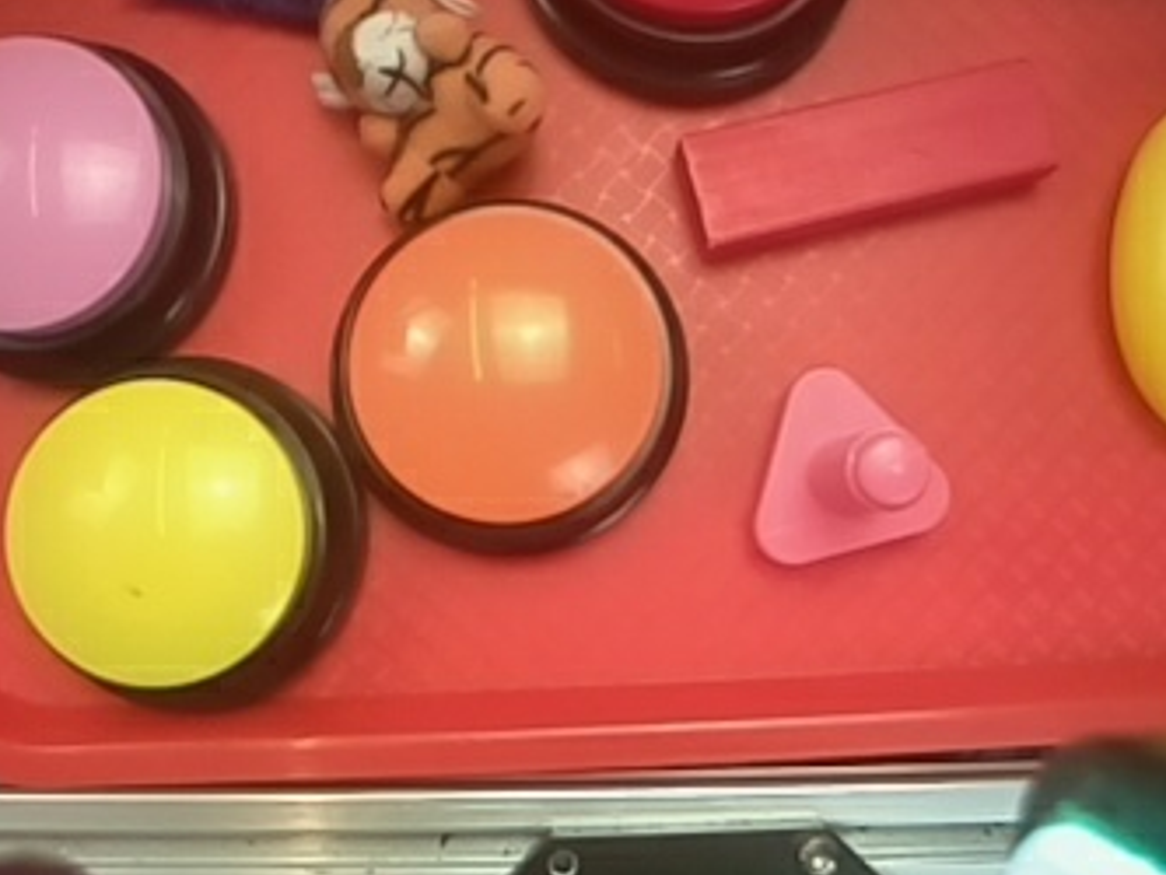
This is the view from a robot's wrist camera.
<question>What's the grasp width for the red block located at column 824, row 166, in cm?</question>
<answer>3.0 centimeters</answer>
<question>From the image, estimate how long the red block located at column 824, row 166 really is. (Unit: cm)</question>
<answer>9.1 centimeters</answer>
